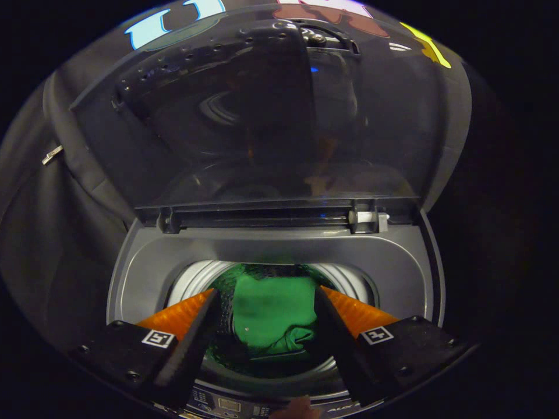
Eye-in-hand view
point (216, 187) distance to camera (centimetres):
18.5
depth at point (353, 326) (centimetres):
8.3
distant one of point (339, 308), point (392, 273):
point (392, 273)
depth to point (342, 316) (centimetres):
9.7
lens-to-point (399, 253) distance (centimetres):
14.6
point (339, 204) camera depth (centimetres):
17.2
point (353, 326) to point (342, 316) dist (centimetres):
1.5
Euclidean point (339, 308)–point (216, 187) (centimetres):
16.5
